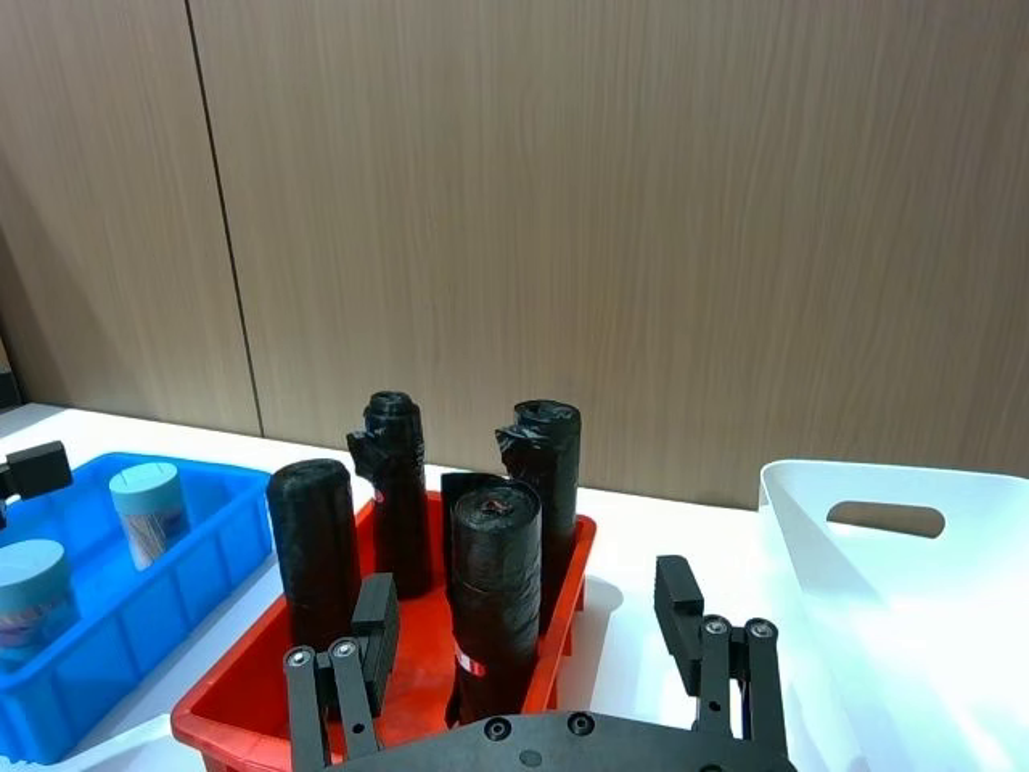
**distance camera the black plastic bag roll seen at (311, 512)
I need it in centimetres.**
33.6 cm

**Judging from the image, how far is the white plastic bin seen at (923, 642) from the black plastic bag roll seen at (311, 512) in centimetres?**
42.5 cm

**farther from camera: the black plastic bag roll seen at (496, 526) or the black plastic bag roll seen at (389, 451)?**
the black plastic bag roll seen at (389, 451)

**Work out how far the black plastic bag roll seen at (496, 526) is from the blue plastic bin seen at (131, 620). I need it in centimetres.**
27.3 cm

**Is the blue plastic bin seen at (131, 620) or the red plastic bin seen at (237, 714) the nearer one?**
the red plastic bin

